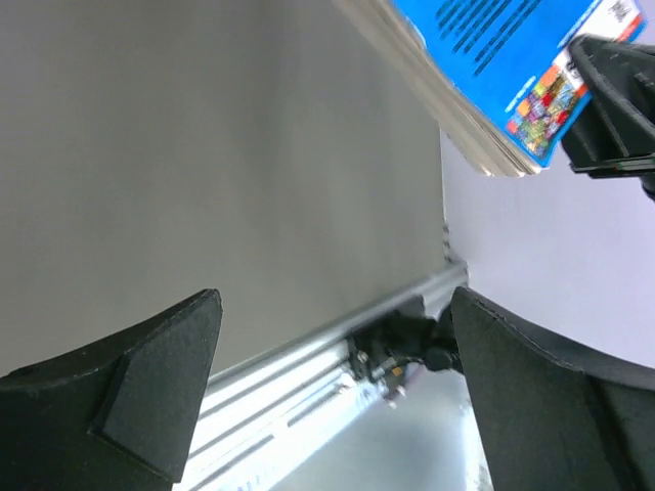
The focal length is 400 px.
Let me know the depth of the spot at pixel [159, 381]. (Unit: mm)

About 99 millimeters from the camera.

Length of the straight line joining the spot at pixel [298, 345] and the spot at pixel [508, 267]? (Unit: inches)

Looks like 20.1 inches.

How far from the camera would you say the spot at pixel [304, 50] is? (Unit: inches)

It's roughly 18.2 inches from the lens.

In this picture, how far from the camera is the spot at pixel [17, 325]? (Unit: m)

It's roughly 0.260 meters from the lens.

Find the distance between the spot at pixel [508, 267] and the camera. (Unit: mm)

I'd estimate 787 millimeters.

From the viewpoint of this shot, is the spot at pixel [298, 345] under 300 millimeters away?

Nope.

